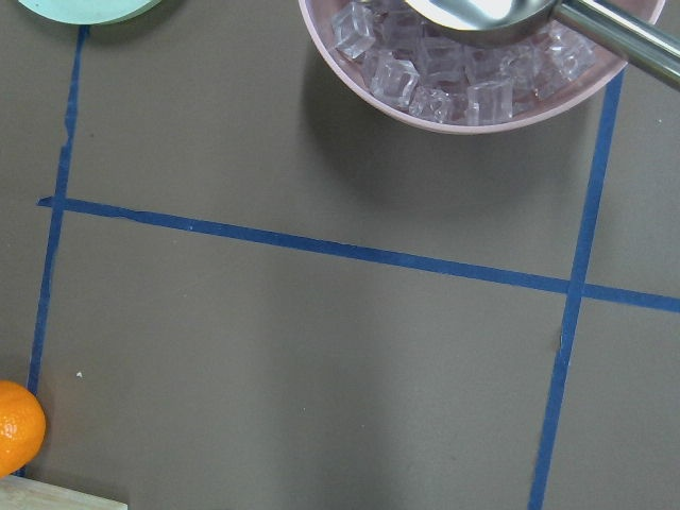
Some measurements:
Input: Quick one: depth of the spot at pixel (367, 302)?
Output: around 36.8 centimeters
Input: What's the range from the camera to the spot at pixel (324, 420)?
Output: around 37.4 centimeters
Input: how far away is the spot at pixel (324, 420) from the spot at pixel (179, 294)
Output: around 14.9 centimeters
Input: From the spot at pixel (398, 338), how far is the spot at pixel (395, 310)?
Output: around 2.1 centimeters
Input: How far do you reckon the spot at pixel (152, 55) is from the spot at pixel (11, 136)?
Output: around 13.6 centimeters
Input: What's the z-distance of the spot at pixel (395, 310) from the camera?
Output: around 36.6 centimeters
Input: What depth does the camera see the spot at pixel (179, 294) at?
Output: around 38.5 centimeters
